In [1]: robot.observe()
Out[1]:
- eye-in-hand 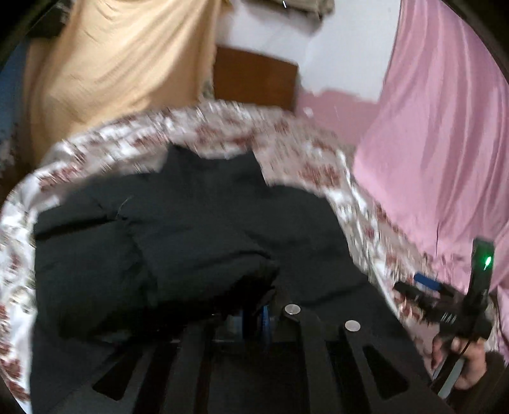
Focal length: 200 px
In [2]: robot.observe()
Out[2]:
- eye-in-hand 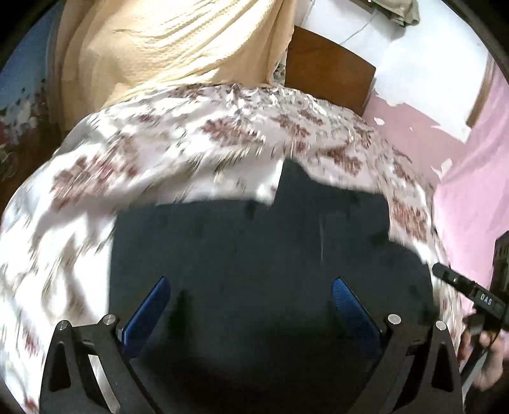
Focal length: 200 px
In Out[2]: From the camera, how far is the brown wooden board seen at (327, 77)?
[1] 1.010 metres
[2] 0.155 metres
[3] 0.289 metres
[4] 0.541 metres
1
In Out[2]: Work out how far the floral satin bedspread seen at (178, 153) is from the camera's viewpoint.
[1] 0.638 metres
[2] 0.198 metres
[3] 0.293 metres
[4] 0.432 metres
3
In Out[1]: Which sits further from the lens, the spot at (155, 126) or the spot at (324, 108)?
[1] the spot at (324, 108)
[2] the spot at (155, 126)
1
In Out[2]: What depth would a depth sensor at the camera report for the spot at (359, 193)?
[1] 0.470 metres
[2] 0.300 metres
2
